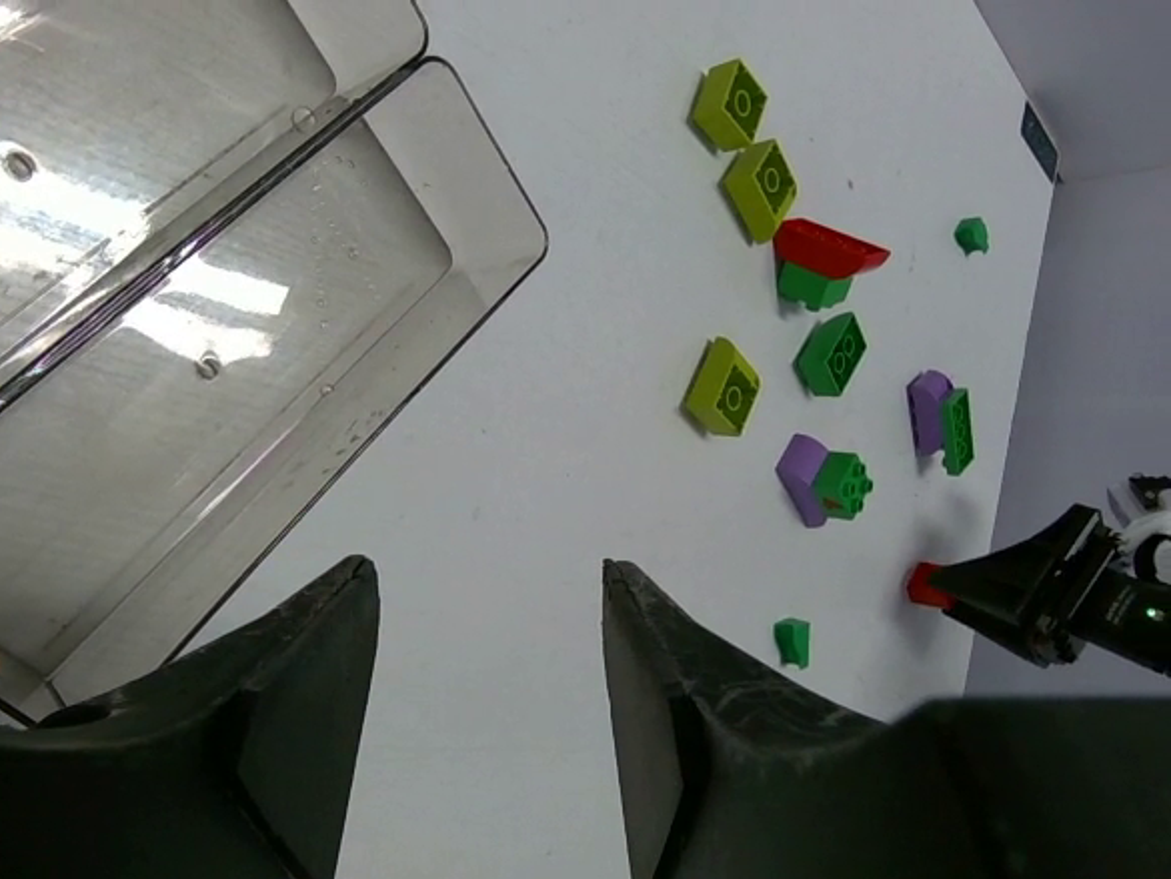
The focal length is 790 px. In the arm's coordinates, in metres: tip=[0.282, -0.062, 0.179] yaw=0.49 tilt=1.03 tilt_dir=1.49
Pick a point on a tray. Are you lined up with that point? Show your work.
Tray: pixel (193, 301)
Spot straight below the gripper: (181, 506)
Error right in the image ≈ 0.005 m
Error up in the image ≈ 0.072 m
Image right, in the arm's axes = (cos(yaw), sin(yaw)) = (cos(0.49), sin(0.49)) = (0.882, 0.471)
Image up, in the arm's axes = (-sin(yaw), cos(yaw)) = (-0.471, 0.882)
Move = error right × image right + error up × image up = 0.005 × (0.882, 0.471) + 0.072 × (-0.471, 0.882) = (-0.030, 0.066) m
New position = tip + move = (0.282, -0.062) + (-0.030, 0.066) = (0.252, 0.004) m
Length of the move = √((-0.030)² + 0.066²) = 0.072 m
Lined up (within 0.02 m)? 0.072 ≥ 0.02, so no
